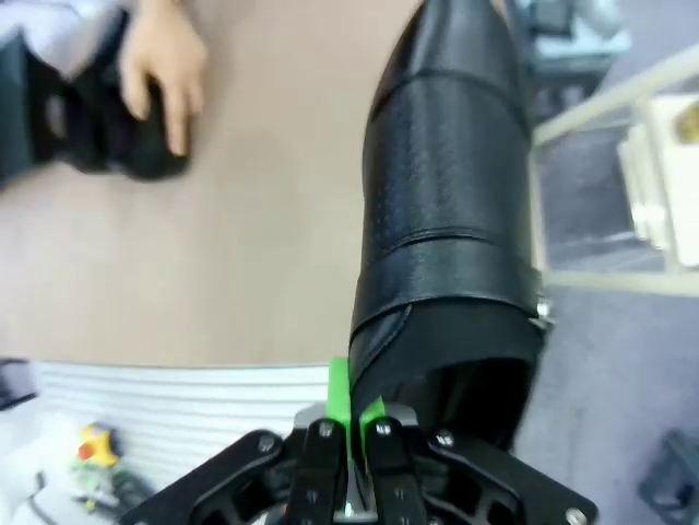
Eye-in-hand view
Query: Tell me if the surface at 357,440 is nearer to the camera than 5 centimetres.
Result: no
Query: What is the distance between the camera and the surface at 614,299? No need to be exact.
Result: around 115 centimetres
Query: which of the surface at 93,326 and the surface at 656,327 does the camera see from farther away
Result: the surface at 656,327
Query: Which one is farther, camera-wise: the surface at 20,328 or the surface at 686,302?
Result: the surface at 686,302
